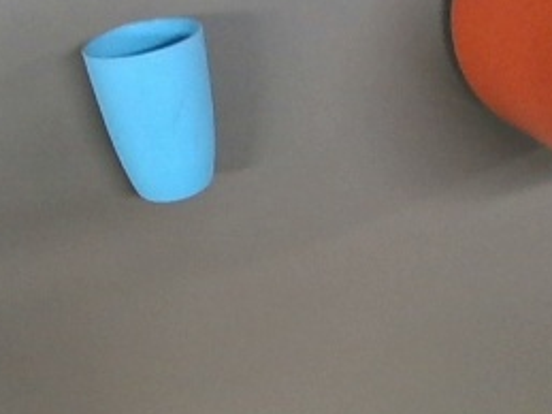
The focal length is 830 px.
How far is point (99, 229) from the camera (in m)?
0.61
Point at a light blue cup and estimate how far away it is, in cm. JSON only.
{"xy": [150, 65], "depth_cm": 50.2}
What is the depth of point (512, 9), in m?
0.47
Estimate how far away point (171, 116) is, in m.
0.52
